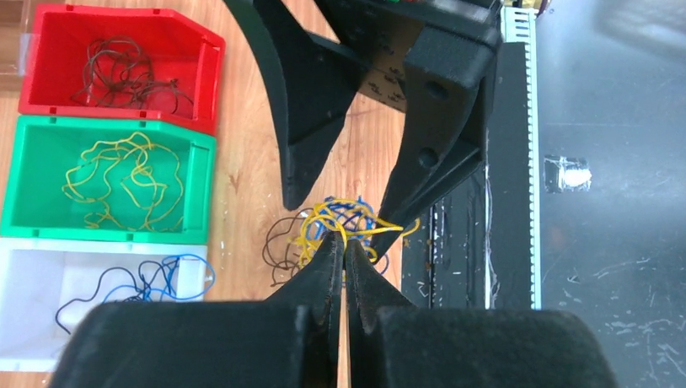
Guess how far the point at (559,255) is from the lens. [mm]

433 mm

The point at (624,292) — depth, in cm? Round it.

43 cm

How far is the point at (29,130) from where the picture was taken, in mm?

360 mm

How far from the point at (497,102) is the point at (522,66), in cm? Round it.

6 cm

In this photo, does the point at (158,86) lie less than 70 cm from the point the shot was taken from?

Yes

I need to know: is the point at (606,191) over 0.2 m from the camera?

Yes

